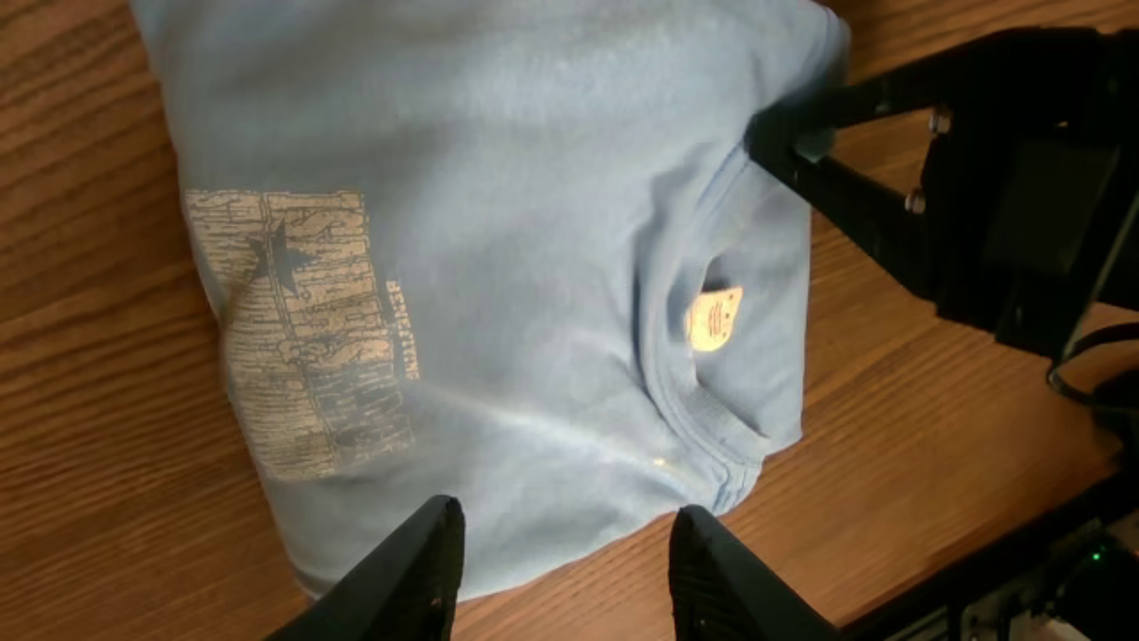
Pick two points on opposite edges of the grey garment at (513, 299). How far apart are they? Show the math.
Actual size: about 22.1 cm
Edges: (210, 299), (805, 299)
Size in the image = 805 - 210 = 595 px
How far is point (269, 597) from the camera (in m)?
0.246
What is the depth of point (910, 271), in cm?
15.9
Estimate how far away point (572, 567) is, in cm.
29.2
